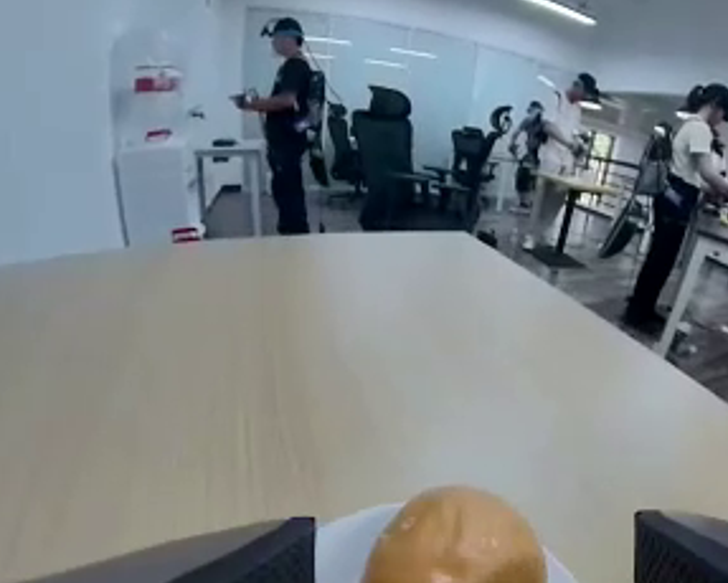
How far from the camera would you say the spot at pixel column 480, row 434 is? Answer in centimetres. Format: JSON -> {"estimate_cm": 23.8}
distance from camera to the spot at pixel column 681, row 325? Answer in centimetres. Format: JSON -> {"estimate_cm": 154.2}
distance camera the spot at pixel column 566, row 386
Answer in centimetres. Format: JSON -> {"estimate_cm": 28.2}
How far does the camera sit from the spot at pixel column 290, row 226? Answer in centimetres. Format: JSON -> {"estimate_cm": 294.7}
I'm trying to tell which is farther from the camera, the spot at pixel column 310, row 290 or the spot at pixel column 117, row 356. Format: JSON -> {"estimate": "spot at pixel column 310, row 290"}
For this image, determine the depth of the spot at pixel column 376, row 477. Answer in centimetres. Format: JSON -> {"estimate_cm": 20.9}
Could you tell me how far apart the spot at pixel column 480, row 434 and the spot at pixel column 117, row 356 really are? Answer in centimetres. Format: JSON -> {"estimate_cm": 31.1}
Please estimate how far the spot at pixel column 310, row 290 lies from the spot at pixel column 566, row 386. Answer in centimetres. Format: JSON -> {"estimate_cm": 30.0}
